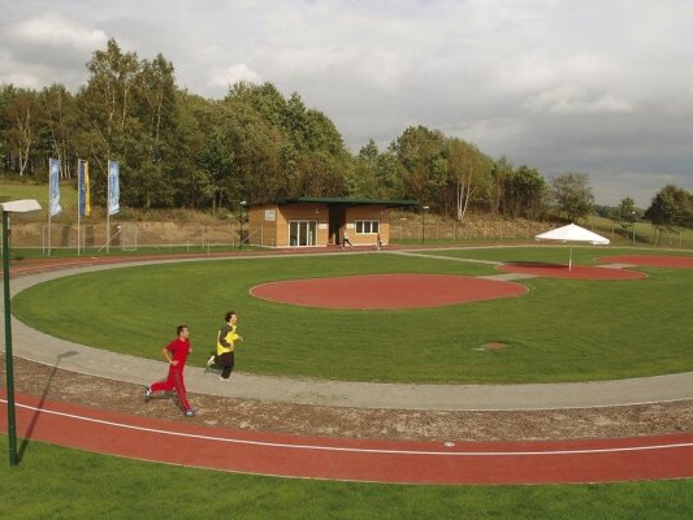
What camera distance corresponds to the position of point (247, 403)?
12.9 metres

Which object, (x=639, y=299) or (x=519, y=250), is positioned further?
(x=519, y=250)

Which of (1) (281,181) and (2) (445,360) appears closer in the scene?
(2) (445,360)

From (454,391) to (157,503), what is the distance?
7200 mm

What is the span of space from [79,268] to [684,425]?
114ft

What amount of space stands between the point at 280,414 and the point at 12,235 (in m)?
51.4

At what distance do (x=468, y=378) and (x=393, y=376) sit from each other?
1780 millimetres

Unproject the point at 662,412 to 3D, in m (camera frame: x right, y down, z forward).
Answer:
(6.29, 3.04, 12.19)

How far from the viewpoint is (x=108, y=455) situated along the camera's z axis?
33.2 ft

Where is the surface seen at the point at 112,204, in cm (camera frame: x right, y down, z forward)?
(-1763, -417, 4781)

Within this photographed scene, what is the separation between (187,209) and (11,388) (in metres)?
62.2

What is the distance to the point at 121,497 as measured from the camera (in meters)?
8.60

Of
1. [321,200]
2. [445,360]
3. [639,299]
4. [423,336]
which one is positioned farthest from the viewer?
[321,200]

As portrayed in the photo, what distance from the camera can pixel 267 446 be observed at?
10.5 m

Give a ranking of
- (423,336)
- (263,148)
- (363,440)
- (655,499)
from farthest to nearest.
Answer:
(263,148), (423,336), (363,440), (655,499)

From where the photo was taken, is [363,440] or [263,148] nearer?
[363,440]

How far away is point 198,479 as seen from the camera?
918 cm

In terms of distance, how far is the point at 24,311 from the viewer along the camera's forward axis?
23175mm

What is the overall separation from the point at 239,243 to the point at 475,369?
48.8 meters

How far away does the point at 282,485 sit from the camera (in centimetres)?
894

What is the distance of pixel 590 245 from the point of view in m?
72.1

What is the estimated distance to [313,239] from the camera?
200 ft

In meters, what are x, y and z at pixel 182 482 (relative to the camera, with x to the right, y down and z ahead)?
(-2.34, 3.19, 9.02)
